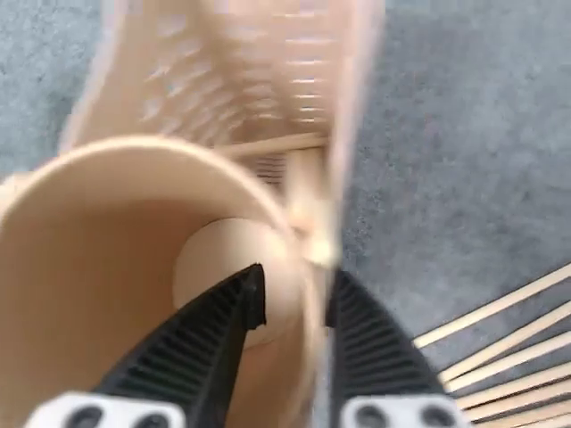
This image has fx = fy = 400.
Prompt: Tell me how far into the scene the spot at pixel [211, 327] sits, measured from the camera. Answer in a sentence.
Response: The spot at pixel [211, 327] appears at a camera distance of 4.0 inches.

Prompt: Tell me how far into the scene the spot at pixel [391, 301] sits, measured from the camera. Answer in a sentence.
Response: The spot at pixel [391, 301] appears at a camera distance of 9.2 inches.

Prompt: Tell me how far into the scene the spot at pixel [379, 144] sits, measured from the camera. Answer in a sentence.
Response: The spot at pixel [379, 144] appears at a camera distance of 9.7 inches.

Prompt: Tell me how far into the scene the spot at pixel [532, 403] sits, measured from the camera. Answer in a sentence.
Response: The spot at pixel [532, 403] appears at a camera distance of 8.4 inches.

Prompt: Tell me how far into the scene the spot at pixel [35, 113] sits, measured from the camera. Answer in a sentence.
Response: The spot at pixel [35, 113] appears at a camera distance of 11.8 inches.

